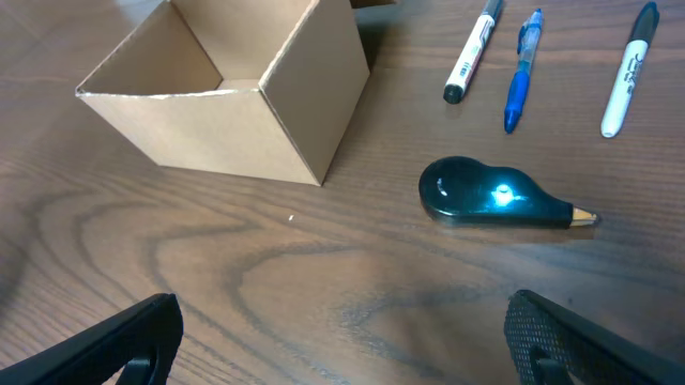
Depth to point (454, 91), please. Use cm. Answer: 27.1
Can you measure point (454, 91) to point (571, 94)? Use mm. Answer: 81
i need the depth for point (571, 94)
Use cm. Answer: 25.0
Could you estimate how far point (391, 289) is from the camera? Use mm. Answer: 210
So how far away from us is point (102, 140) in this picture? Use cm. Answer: 42.5
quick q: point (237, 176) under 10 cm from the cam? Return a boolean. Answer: False
